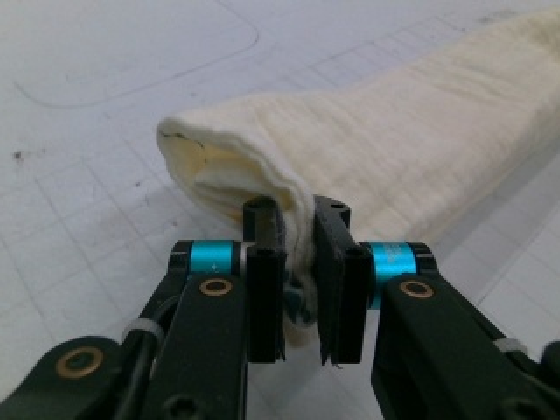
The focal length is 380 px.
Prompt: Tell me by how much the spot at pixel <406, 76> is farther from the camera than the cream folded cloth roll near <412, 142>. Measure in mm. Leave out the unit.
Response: 38

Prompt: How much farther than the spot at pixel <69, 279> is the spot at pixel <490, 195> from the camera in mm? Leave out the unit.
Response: 56

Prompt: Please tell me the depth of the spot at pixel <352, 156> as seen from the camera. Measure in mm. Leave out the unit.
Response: 148

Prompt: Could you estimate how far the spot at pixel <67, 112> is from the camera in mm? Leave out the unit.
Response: 172

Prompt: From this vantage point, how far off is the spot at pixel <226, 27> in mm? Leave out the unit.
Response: 244

